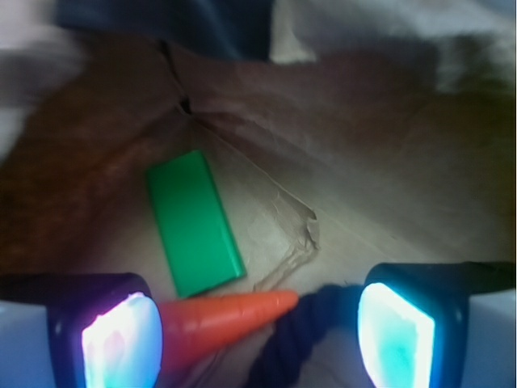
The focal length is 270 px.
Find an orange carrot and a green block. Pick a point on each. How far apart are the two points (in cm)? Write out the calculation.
Orange carrot: at (199, 325), depth: about 10.0 cm
Green block: at (203, 258), depth: about 11.2 cm
Difference in the image plane: about 2.3 cm
Depth difference = 11.2 - 10.0 = 1.2 cm
Straight-line distance = sqrt(difference in the image plane^2 + depth difference^2) = sqrt(2.3^2 + 1.2^2) = 2.6 cm
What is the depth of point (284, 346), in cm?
10.6
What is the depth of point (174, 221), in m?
0.12
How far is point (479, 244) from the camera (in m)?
0.11
